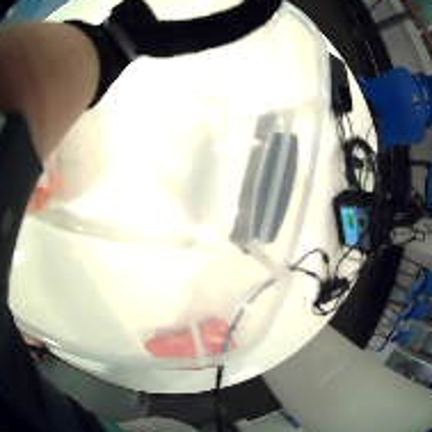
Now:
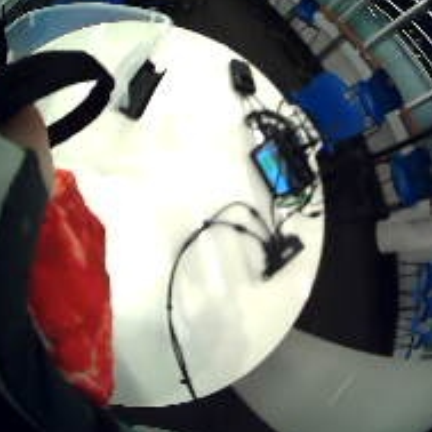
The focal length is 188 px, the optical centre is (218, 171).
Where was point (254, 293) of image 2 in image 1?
[303, 316]
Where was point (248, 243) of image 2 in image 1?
[310, 280]
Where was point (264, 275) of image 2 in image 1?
[313, 304]
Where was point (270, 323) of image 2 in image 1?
[305, 331]
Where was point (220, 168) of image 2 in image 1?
[308, 225]
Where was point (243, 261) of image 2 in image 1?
[303, 298]
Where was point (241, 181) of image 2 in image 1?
[321, 234]
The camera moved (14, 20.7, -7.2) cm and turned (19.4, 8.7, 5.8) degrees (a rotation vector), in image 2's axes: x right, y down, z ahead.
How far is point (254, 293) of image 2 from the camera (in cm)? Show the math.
Same point in image 1: (303, 316)
Lens distortion: too large to triangulate
Depth by eye: about 31.3 cm
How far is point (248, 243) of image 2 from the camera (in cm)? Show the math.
Same point in image 1: (310, 280)
Lens distortion: too large to triangulate
Depth by eye: about 34.5 cm
